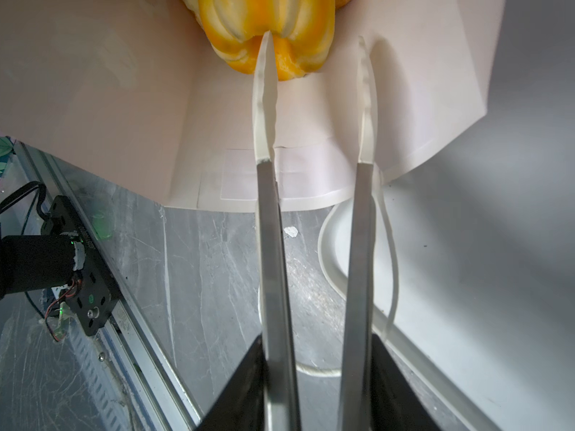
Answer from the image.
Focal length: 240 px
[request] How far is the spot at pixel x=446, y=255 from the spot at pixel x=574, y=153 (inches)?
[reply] 3.5 in.
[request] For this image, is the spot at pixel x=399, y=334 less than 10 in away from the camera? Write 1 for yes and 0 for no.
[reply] 1
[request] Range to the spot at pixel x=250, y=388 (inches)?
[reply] 2.8 in.
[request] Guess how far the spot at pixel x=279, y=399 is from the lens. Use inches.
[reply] 2.9 in.
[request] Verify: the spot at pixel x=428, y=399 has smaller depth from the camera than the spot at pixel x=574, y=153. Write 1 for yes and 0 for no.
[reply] 0
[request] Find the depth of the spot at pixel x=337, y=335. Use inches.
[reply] 7.4 in.
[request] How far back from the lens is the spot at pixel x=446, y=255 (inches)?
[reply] 5.9 in.
